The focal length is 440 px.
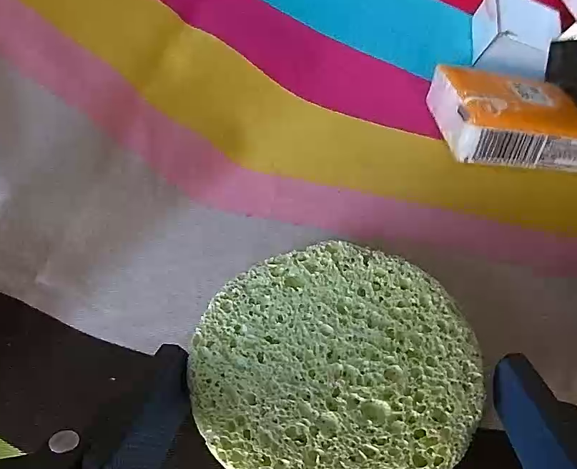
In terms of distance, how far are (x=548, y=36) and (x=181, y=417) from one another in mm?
234

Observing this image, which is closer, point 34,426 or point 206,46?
point 34,426

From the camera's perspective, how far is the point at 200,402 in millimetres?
96

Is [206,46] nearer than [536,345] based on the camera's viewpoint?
No

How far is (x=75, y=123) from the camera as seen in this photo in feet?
0.396

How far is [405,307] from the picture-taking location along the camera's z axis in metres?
0.100

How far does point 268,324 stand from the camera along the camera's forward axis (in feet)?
0.333

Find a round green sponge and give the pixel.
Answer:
(337, 377)

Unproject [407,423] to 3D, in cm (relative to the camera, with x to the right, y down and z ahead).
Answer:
(2.5, 4.2, 8.9)

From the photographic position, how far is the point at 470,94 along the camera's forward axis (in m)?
0.166

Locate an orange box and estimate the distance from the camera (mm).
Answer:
[514,118], 156 mm

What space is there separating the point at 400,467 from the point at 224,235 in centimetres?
9.4

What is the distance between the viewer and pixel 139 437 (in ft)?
0.266

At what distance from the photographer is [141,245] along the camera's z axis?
5.47 inches

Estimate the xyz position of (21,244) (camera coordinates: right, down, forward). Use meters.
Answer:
(-0.075, 0.003, 0.107)

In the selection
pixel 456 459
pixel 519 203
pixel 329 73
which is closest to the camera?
pixel 456 459

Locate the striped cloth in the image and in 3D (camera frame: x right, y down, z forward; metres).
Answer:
(63, 61), at (-0.073, -0.054, 0.120)

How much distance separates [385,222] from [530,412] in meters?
0.088

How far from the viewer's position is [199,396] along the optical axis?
0.318 ft

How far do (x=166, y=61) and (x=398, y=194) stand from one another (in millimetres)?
101
